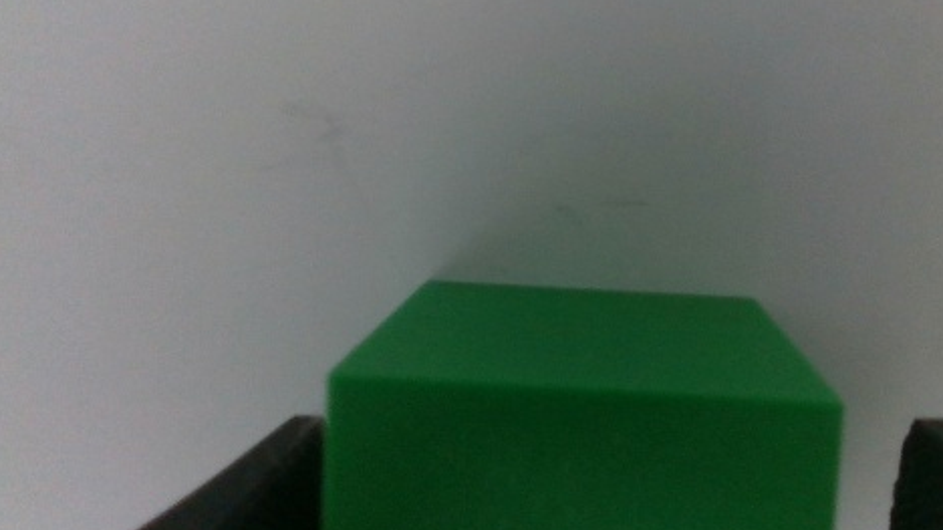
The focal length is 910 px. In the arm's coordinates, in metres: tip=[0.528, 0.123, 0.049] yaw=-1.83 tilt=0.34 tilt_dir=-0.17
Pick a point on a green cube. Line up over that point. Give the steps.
Green cube: at (587, 444)
Where the gripper would land: (610, 491)
Gap right in the picture ~ -0.003 m
Gap up in the picture ~ 0.013 m
Picture right, in the arm's axes = (cos(yaw), sin(yaw)) = (cos(-1.83), sin(-1.83)) = (-0.256, -0.967)
Picture up, in the arm's axes = (-sin(yaw), cos(yaw)) = (0.967, -0.256)
Move = gap right * picture right + gap up * picture up = -0.003 * (-0.256, -0.967) + 0.013 * (0.967, -0.256) = (0.013, 0.000) m
New position = tip + move = (0.528, 0.123) + (0.013, 0.000) = (0.541, 0.123) m
Length of the move = sqrt(0.013**2 + 0.000**2) = 0.013 m
Lined up to begin with (within 0.02 m)? 0.013 < 0.02, so yes
